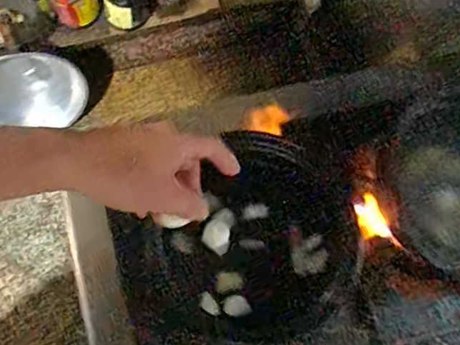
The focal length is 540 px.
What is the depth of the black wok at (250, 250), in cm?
62.2
